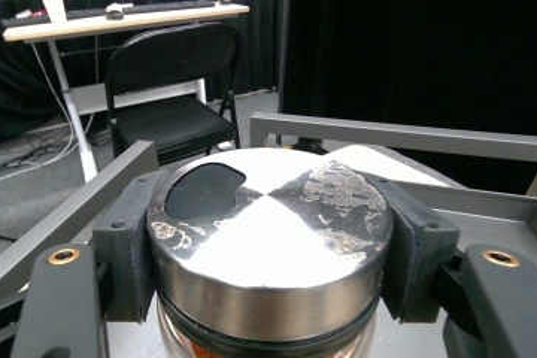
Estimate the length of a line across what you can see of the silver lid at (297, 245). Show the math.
True size ~ 5.0 cm
Opposite edges: (152, 245), (387, 245)
Size in the image = 387 - 152 = 235 px
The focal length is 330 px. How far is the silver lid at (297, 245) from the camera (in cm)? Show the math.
Distance = focal length * true size / size in the image = 330 * 5.0 / 235 = 7.0 cm
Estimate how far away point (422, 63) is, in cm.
106.9
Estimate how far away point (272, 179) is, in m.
0.092
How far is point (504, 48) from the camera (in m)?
0.878
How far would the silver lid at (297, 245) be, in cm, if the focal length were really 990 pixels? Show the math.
Distance = focal length * true size / size in the image = 990 * 5.0 / 235 = 21.1 cm
